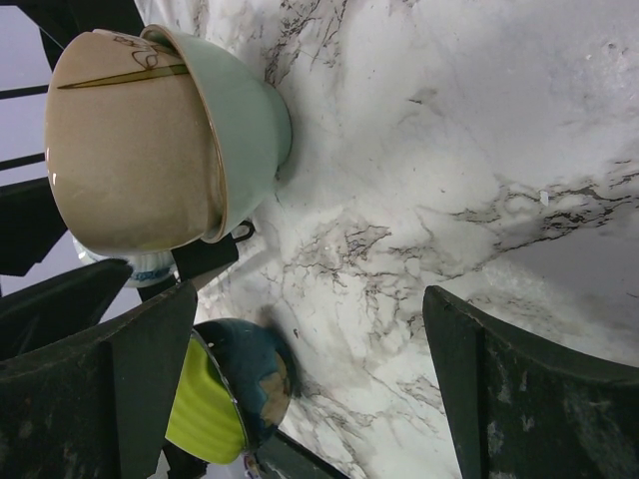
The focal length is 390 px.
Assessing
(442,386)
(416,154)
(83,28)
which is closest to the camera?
(442,386)

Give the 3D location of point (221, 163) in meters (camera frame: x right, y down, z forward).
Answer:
(-0.047, -0.037, 0.183)

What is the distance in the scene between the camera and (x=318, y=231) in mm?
251

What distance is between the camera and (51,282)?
15.0 cm

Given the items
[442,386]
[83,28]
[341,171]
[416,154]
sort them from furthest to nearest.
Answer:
[83,28], [341,171], [416,154], [442,386]

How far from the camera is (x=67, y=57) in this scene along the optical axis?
16.1 centimetres

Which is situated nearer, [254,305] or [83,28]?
[83,28]

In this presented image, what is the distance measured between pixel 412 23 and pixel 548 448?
0.144 metres

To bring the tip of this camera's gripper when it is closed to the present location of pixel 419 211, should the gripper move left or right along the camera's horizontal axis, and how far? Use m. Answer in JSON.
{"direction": "right", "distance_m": 0.049}

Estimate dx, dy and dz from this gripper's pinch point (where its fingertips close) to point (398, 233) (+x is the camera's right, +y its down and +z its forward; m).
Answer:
(0.043, -0.024, 0.043)

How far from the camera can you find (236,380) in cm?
30.5

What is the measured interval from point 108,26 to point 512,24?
1.041 ft

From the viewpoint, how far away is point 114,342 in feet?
0.303

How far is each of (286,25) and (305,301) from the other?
0.614ft

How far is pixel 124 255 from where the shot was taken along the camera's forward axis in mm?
196

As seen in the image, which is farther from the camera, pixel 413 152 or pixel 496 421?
pixel 413 152

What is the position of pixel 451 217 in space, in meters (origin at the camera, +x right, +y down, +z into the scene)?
(0.054, -0.011, 0.163)

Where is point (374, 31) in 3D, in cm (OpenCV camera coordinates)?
(2.2, -8.8, 16.3)

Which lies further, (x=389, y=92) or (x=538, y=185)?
(x=389, y=92)

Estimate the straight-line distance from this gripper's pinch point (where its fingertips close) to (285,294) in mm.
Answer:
183

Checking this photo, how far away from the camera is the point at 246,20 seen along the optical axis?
23.9 centimetres

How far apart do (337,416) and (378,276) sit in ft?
0.542

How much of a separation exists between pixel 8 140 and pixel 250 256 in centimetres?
41.7

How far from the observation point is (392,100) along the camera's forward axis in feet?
0.549

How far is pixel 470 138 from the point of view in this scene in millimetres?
144

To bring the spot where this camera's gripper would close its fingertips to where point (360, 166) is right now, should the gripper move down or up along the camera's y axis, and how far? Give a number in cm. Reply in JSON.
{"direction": "up", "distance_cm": 5.8}

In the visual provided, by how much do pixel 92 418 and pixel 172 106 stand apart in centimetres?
13.1
